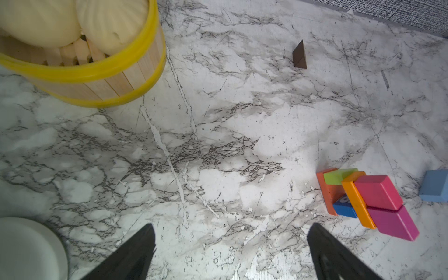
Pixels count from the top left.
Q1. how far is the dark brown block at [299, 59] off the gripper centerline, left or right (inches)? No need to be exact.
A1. right 5 in

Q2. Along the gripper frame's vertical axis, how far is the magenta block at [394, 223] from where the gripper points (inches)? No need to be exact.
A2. down 2 in

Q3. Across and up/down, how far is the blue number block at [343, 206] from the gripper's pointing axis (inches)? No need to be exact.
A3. right 6 in / down 3 in

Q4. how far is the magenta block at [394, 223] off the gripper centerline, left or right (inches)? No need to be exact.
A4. right 7 in

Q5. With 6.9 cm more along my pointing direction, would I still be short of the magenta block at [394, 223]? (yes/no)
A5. no

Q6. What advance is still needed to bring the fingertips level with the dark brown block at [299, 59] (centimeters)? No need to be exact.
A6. 24 cm

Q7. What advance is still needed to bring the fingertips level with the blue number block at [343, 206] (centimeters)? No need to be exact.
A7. 9 cm

